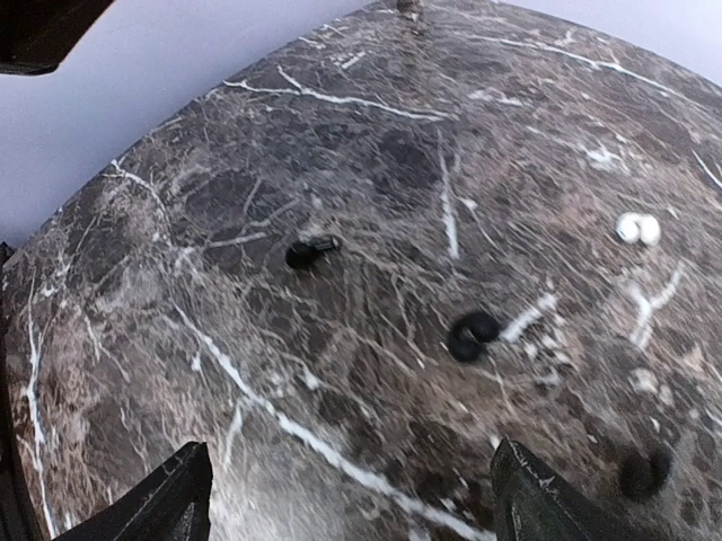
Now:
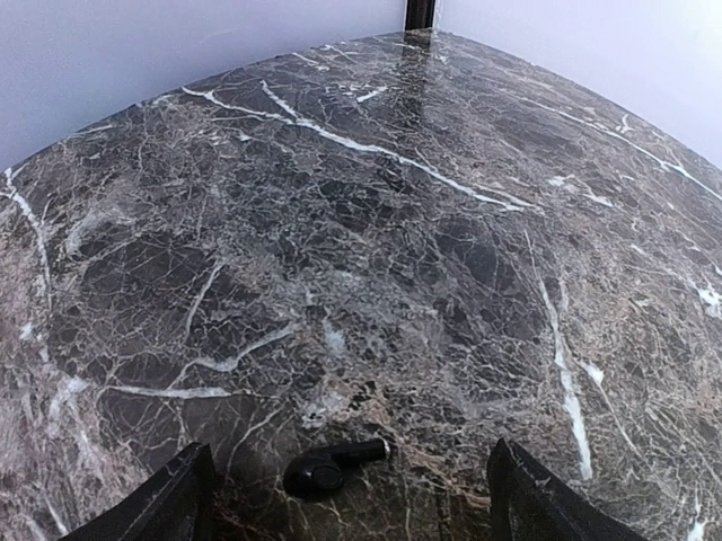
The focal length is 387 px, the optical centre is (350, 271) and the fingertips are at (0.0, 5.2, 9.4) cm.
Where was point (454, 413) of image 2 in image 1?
[374, 226]
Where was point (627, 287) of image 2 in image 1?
[512, 154]
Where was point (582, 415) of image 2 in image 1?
[455, 225]
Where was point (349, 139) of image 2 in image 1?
[333, 96]
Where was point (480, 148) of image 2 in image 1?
[422, 83]
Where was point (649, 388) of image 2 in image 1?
[514, 211]
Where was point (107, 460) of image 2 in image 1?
[206, 276]
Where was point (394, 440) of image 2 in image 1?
[342, 241]
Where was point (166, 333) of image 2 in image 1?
[234, 216]
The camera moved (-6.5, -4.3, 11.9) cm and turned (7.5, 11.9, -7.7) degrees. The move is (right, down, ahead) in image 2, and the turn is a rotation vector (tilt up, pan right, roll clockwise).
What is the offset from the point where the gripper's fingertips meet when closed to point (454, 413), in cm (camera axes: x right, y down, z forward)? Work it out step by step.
Match in image 1: (374, 226)
Lens distortion: small
Without the rotation = (374, 226) rotated by (-7.5, -11.9, 7.7) degrees = (296, 275)
Parallax in x = 296 - 454 = -158 px
Pixels from centre = 296 - 350 = -54 px
Depth = (focal length × move right - pixels from centre × move ahead) / parallax = (387 × (-6.5) - (-54) × 11.9) / (-158) = (-2515.5 - (-642.6)) / (-158) = -1872.9 / (-158) = 11.9 cm
Right of the camera ≈ 3.5 cm
Down from the camera ≈ 4.7 cm
Offset = (right, down, depth) - fingertips = (3.5, 4.7, 11.9) - (0.0, 5.2, 9.4) = (3.5, -0.5, 2.5) cm
Between the fingers? no
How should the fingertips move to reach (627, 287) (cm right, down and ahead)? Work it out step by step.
Match in image 1: (512, 154)
Lens distortion: too large to triangulate
Depth by eye ≈ 15.1 cm
Right of the camera ≈ 13.2 cm
Down from the camera ≈ 0.8 cm
Offset = (right, down, depth) - fingertips = (13.2, 0.8, 15.1) - (0.0, 5.2, 9.4) = (13.2, -4.4, 5.7) cm
Between the fingers? no
